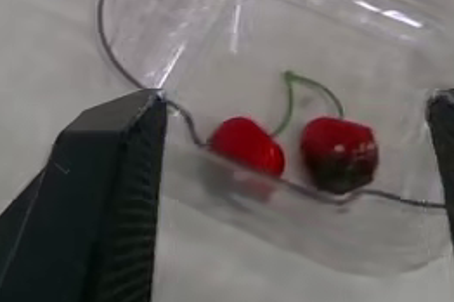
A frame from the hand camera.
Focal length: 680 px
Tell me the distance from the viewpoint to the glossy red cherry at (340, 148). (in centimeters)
25.8 cm
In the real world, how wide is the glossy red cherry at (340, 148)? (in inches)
1.2 in
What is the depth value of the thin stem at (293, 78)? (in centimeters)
30.5 cm
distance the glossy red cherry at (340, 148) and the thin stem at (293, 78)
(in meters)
0.055 m
